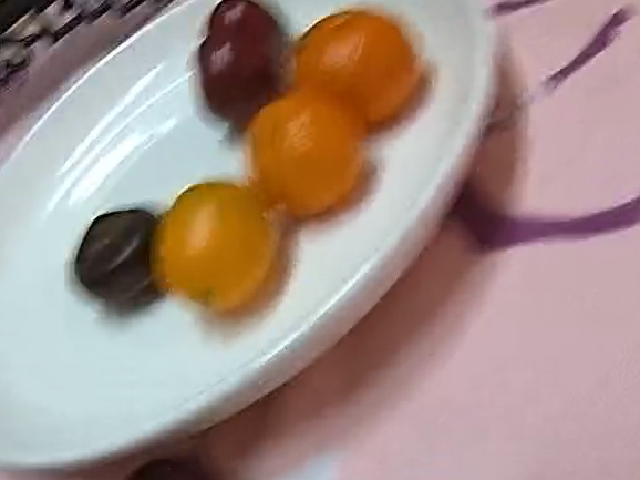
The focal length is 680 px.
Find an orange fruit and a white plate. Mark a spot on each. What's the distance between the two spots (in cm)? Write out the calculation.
Orange fruit: pixel (214, 251), depth ≈ 19.6 cm
White plate: pixel (34, 375), depth ≈ 25.9 cm
Difference across the image ≈ 8.2 cm
Depth difference = 25.9 − 19.6 = 6.3 cm
Straight-line distance = √(difference across the image² + depth difference²) = √(8.2² + 6.3²) = 10.3 cm
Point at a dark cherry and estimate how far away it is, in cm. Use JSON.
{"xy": [244, 50], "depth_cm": 24.7}
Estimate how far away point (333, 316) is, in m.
0.151
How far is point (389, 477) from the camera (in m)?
0.157
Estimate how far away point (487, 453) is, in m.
0.145
